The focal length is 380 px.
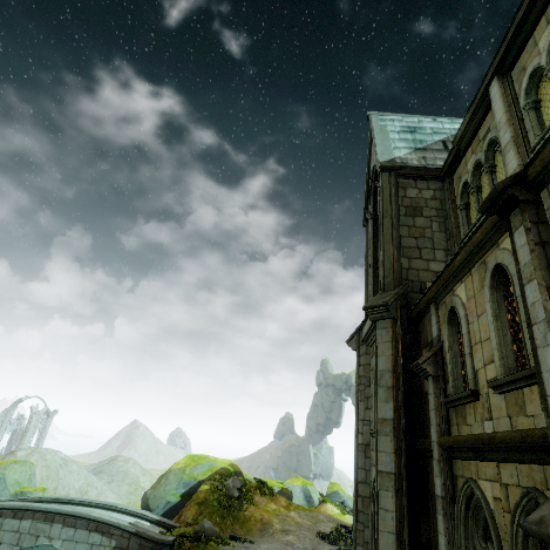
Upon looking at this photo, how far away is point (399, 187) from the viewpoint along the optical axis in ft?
45.0

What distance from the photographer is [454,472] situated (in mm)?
8345

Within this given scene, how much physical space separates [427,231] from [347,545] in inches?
749

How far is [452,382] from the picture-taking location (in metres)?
8.54

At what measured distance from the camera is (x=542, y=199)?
538cm

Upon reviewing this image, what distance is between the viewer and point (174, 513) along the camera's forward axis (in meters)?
26.0

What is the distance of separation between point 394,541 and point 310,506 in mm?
28652

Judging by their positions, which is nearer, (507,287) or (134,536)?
(507,287)

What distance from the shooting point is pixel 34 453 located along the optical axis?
185 ft

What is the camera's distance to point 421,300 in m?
10.7

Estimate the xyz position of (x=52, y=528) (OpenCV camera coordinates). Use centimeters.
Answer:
(-1096, 1231, 2034)

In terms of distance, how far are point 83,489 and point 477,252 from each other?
6559 centimetres

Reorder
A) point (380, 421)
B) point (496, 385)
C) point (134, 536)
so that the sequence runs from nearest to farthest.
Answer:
point (496, 385), point (380, 421), point (134, 536)

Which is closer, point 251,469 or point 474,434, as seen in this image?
point 474,434

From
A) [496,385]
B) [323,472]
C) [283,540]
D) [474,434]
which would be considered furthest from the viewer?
[323,472]

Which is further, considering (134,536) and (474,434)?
(134,536)

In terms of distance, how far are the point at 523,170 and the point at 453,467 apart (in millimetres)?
6360

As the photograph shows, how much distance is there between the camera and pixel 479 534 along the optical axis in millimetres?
7426

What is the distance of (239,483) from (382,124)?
23237 millimetres

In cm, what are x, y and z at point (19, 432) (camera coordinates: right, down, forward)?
(-5321, 3201, 8389)

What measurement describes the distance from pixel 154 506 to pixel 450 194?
25850 millimetres

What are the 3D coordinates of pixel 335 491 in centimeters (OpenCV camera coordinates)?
(720, 2473, 4643)

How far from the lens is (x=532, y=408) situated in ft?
18.3
